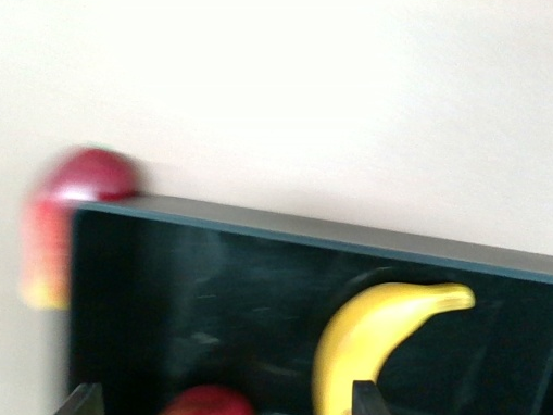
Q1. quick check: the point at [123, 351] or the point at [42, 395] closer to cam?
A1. the point at [123, 351]

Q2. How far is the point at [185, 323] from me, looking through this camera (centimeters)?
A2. around 32.5cm

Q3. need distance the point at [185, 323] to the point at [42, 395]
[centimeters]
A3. around 15.3cm

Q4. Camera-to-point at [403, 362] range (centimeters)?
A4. around 31.5cm

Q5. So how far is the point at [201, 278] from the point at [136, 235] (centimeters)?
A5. around 5.9cm

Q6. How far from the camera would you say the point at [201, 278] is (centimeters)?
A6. around 31.7cm

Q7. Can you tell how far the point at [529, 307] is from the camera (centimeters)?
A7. around 29.6cm

